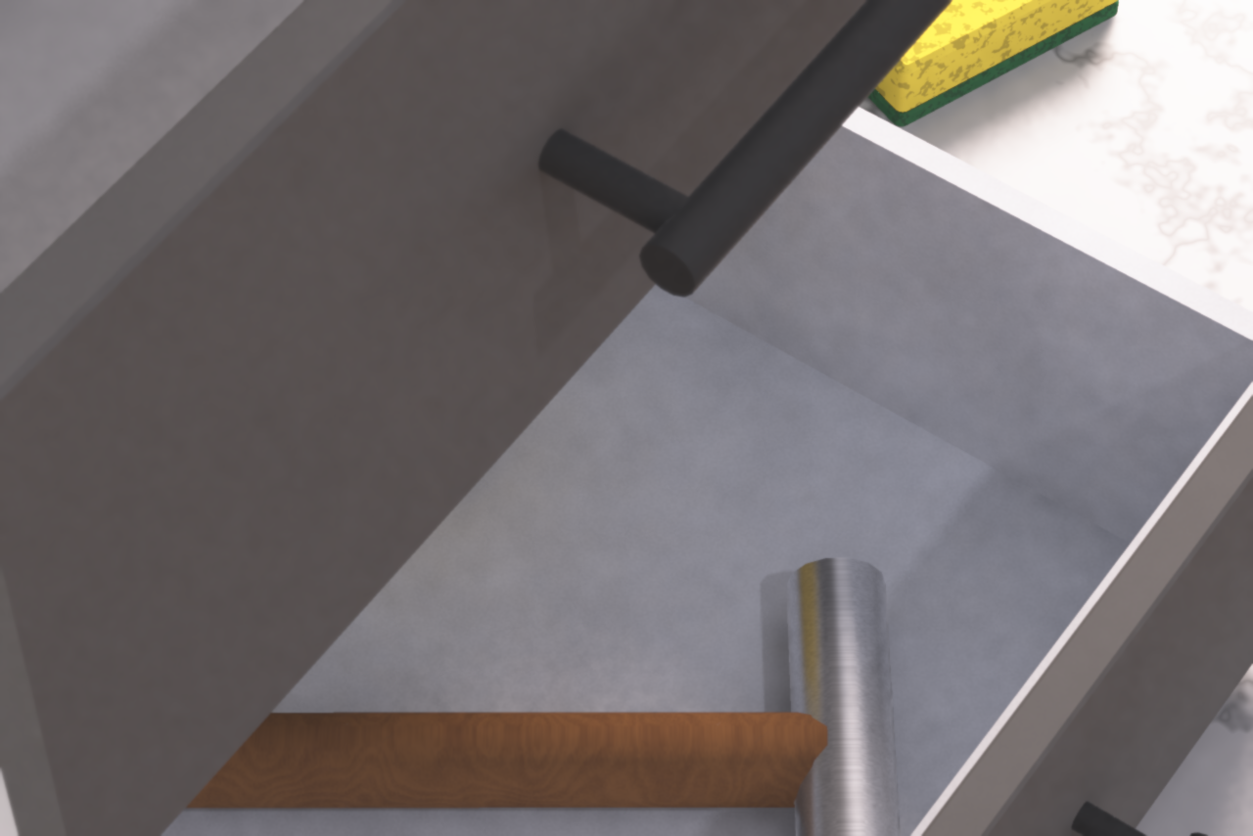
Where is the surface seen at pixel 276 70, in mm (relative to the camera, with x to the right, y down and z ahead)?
(-50, -49, 506)

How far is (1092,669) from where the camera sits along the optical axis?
807 mm

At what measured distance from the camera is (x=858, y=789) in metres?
0.911

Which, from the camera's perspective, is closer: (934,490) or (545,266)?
(545,266)

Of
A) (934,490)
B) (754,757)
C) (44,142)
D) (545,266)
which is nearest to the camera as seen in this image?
(545,266)

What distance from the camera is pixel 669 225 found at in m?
0.571

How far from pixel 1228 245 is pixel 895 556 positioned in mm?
166

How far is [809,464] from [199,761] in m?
0.440

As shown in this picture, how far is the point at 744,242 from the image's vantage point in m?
1.002

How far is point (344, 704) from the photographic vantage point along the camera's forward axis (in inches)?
37.67

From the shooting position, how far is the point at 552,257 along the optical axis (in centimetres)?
60.9

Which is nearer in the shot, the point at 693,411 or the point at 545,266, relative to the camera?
the point at 545,266

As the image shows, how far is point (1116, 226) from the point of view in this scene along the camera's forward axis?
1.079 m

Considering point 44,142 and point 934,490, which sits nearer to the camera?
point 44,142

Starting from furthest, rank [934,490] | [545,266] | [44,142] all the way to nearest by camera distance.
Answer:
1. [934,490]
2. [44,142]
3. [545,266]

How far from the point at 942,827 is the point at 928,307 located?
224 millimetres

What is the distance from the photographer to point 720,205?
0.573 meters

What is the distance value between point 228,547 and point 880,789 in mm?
389

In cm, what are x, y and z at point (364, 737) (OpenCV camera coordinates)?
(-6.8, 8.3, 92.1)

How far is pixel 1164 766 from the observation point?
92.9 centimetres

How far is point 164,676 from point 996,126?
590 mm

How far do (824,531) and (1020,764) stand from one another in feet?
0.680

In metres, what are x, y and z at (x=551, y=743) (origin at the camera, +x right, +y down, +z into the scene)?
(-0.019, 0.084, 0.920)
